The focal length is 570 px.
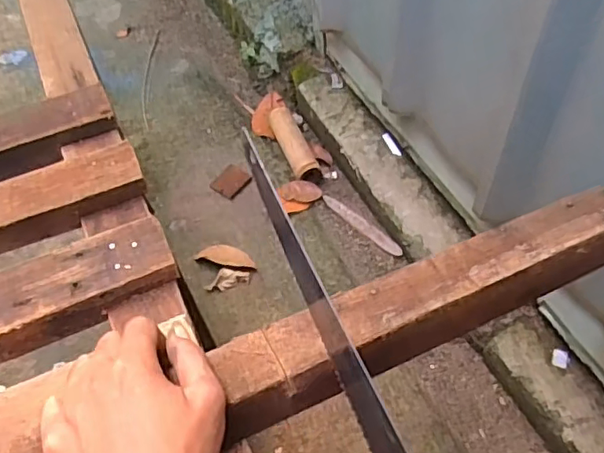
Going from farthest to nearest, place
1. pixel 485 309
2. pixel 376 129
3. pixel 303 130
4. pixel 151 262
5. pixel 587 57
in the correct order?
pixel 303 130 > pixel 376 129 > pixel 587 57 > pixel 151 262 > pixel 485 309

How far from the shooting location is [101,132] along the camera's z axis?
1.925ft

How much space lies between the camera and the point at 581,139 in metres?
0.62

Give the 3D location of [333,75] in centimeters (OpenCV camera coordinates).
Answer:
(6.3, -30.6, 116.2)

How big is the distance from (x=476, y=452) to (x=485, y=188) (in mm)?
361

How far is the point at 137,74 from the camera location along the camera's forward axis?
1.33 metres

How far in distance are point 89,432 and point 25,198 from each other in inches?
10.92

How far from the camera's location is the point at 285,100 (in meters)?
1.24

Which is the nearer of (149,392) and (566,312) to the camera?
(149,392)

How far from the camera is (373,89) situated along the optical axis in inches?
41.15

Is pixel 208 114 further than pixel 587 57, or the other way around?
pixel 208 114

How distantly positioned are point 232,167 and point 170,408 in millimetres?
829

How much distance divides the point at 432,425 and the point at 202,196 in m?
0.57

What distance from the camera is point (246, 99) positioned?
1.30 metres

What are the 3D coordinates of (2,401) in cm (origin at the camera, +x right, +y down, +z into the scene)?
(-20.5, 12.0, 39.4)

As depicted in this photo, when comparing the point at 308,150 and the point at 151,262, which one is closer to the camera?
the point at 151,262

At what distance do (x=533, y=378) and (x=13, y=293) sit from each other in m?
0.65

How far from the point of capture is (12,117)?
583 millimetres

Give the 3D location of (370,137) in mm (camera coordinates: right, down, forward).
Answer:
(126, -165, 1063)

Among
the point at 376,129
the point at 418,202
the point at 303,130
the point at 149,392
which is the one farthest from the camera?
the point at 303,130

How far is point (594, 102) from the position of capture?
57.8 cm

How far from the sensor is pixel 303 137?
111.8 centimetres

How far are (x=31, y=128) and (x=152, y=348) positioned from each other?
0.34 m
